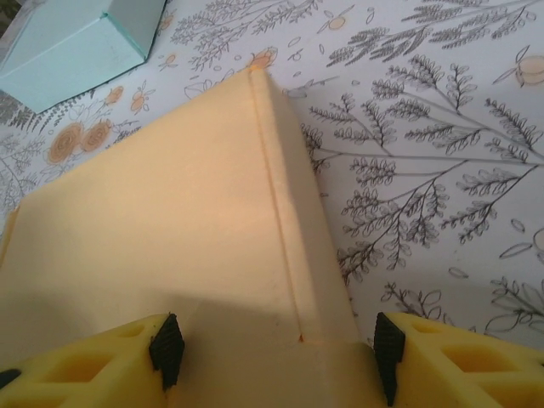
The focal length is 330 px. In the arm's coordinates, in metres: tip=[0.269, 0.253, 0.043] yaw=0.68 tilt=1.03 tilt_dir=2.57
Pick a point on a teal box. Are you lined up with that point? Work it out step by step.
Teal box: at (72, 46)
Going straight down, the gripper lands at: (278, 330)
Offset right in the image ≈ -0.165 m
Offset up in the image ≈ 0.219 m
Image right, in the arm's axes = (cos(yaw), sin(yaw)) = (cos(0.68), sin(0.68)) = (0.778, 0.629)
Image up, in the arm's axes = (-sin(yaw), cos(yaw)) = (-0.629, 0.778)
Move = offset right * image right + offset up * image up = -0.165 * (0.778, 0.629) + 0.219 * (-0.629, 0.778) = (-0.266, 0.067) m
New position = tip + move = (0.269, 0.253) + (-0.266, 0.067) = (0.003, 0.320) m
Distance to move = sqrt((-0.266)^2 + 0.067^2) = 0.274 m
Lined up (within 0.02 m)? 0.274 >= 0.02, so no
